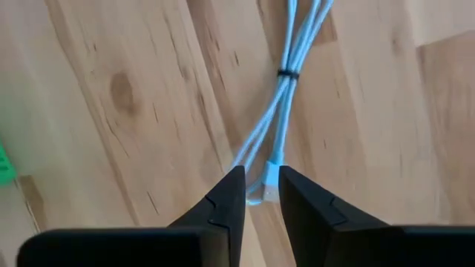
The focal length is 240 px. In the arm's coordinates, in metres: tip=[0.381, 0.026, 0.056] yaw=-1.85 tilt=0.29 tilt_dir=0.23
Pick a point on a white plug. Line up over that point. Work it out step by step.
White plug: at (270, 178)
Spot straight below the gripper: (269, 152)
Offset right in the picture ≈ 0.000 m
Offset up in the picture ≈ -0.018 m
Picture right, in the arm's axes = (cos(yaw), sin(yaw)) = (cos(-1.85), sin(-1.85)) = (-0.276, -0.961)
Picture up, in the arm's axes = (-sin(yaw), cos(yaw)) = (0.961, -0.276)
Move = offset right × picture right + offset up × picture up = 0.000 × (-0.276, -0.961) + (-0.018) × (0.961, -0.276) = (-0.017, 0.005) m
Goal = tip + move = (0.381, 0.026) + (-0.017, 0.005) = (0.364, 0.031) m
Length of the move = √((-0.017)² + 0.005²) = 0.018 m
Lined up before the move (within 0.02 m)? 0.018 < 0.02, so yes
